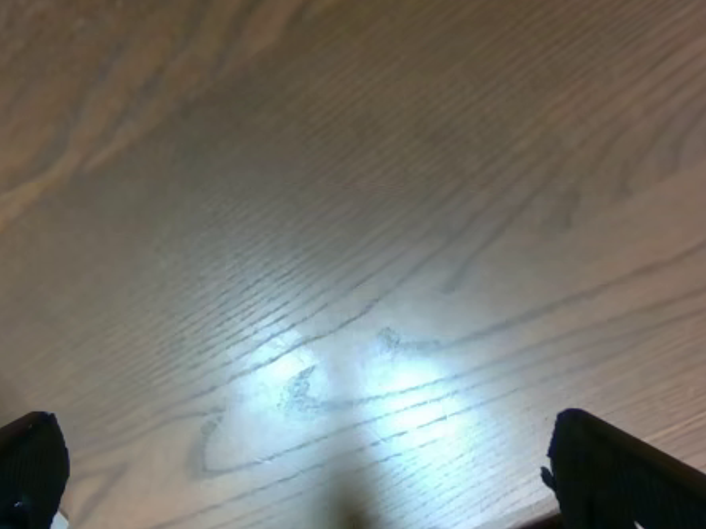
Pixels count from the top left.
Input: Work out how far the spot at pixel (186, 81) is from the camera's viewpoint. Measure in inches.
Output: Depth: 10.9 in.
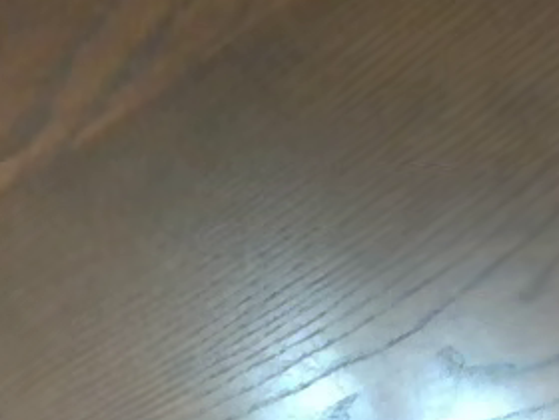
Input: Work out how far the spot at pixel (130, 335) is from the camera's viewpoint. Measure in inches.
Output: Depth: 13.3 in.
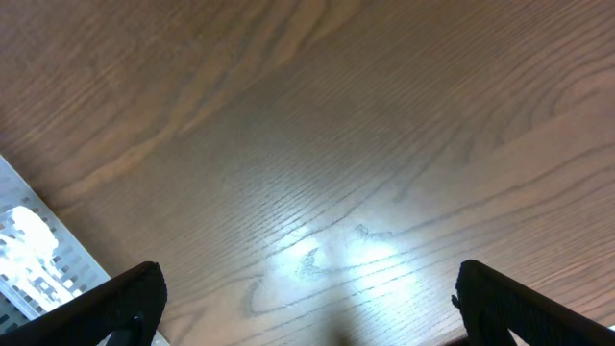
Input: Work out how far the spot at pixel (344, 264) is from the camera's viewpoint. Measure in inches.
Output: Depth: 13.6 in.
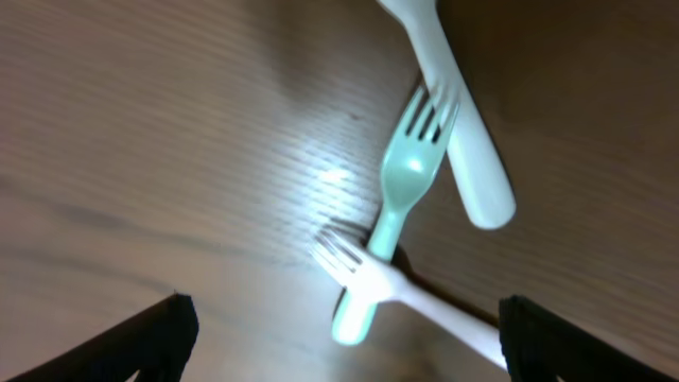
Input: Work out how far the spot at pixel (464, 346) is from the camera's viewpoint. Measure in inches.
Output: Depth: 8.5 in.
